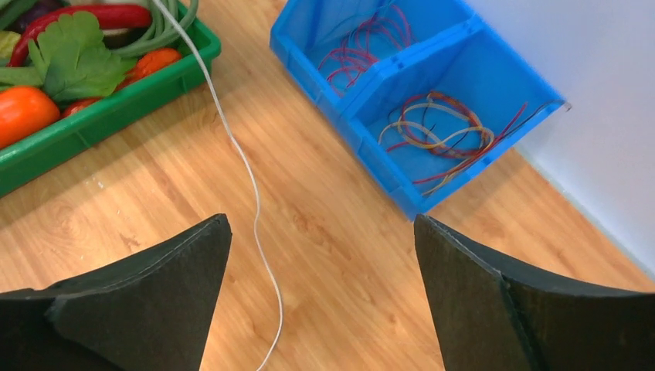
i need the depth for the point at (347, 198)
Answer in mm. 419 mm, roughly.
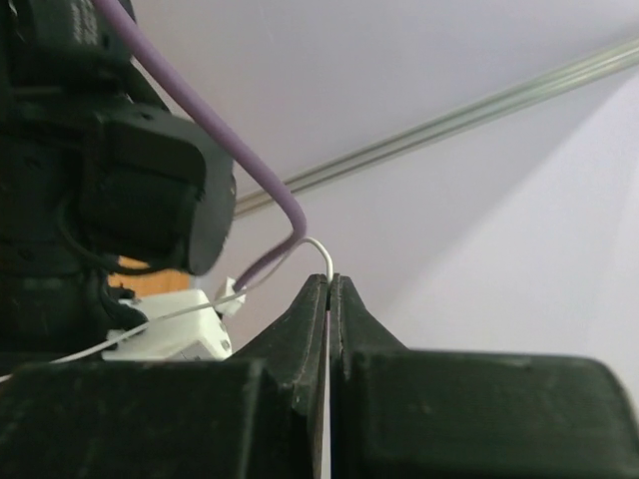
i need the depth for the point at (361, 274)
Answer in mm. 710 mm, roughly.
